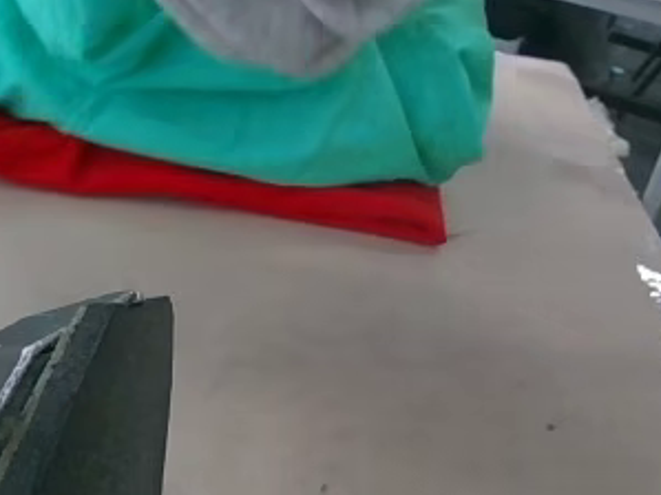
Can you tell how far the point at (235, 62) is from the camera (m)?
0.333 metres
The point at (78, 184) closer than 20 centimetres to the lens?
nope
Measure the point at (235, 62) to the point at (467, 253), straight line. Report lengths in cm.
12.3 centimetres
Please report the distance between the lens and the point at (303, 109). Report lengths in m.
0.345 metres
